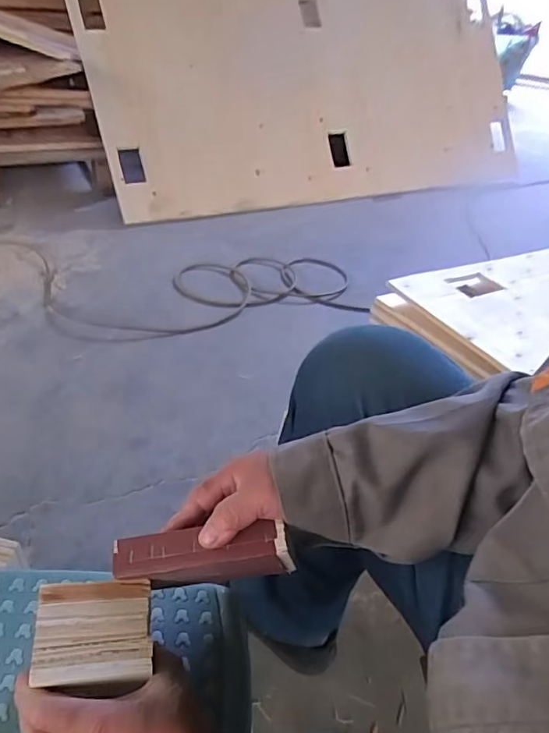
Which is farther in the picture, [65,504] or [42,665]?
[65,504]

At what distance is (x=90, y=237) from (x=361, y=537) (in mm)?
1715

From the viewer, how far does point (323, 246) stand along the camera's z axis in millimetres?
2035

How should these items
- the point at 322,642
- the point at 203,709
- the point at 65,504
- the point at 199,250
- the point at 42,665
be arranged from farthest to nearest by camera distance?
the point at 199,250, the point at 65,504, the point at 322,642, the point at 203,709, the point at 42,665

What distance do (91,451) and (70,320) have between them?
53.1 centimetres

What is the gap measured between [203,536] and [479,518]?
8.14 inches

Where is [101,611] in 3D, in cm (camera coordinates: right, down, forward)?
(-14.1, 20.2, 38.2)

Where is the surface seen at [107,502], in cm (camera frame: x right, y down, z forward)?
(-32.7, 27.0, 94.2)

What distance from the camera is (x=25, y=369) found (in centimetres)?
121.8

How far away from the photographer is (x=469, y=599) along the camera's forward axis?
0.922 ft

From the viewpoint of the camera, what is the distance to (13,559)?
71.0 cm

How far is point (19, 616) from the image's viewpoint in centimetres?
45.1

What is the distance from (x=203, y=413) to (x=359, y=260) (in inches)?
42.03

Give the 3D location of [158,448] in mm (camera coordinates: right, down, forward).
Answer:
(-257, 189, 1088)

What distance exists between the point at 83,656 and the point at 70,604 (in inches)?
1.77

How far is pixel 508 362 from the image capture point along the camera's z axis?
1.18 m

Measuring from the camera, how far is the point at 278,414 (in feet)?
4.04

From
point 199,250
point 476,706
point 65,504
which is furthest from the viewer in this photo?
point 199,250

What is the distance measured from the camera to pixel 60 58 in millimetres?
1912

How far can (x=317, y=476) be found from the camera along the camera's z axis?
40.2 cm

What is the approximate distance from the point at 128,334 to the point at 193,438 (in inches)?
16.47

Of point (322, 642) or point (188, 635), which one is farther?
point (322, 642)

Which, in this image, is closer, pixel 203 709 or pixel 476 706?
pixel 476 706
